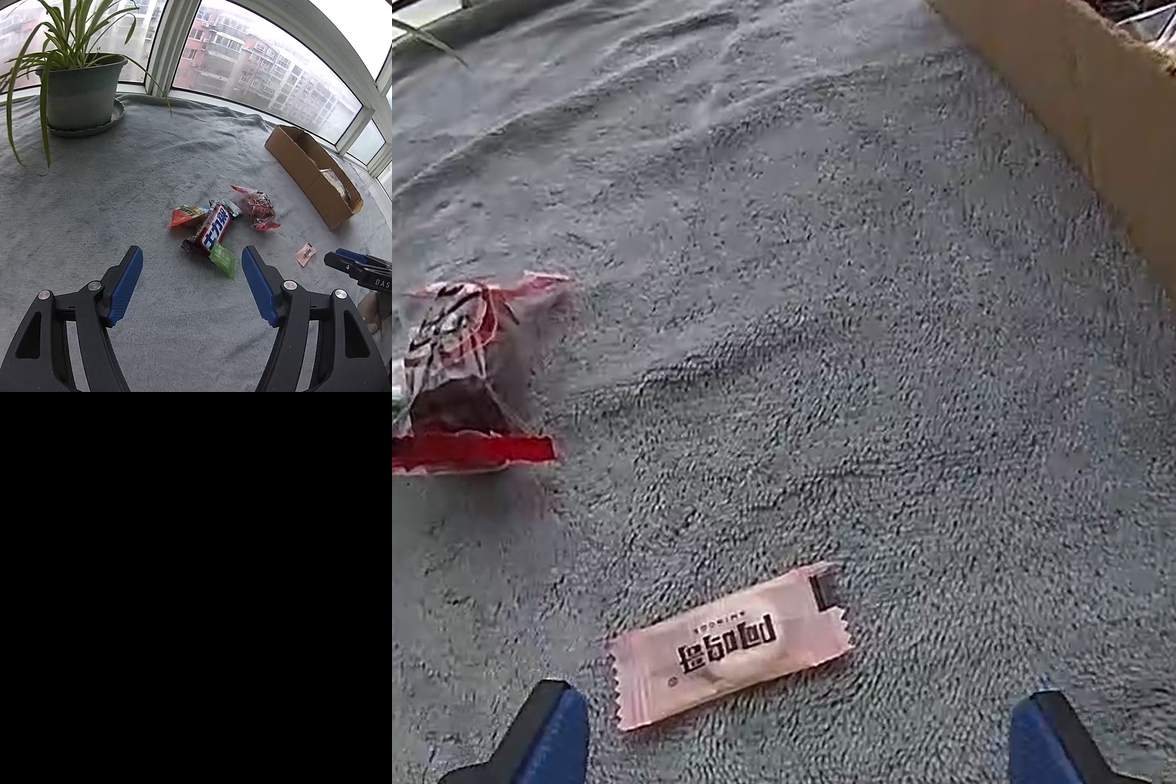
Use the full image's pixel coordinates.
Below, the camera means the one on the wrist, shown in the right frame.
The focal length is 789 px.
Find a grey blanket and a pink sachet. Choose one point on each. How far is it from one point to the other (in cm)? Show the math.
Grey blanket: at (915, 459), depth ≈ 16.5 cm
Pink sachet: at (727, 664), depth ≈ 15.1 cm
Difference across the image ≈ 5.6 cm
Depth difference = 16.5 − 15.1 = 1.4 cm
Total distance = √(difference across the image² + depth difference²) = √(5.6² + 1.4²) = 5.8 cm
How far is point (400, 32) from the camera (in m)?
0.403
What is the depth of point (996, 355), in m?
0.173
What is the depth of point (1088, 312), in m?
0.173
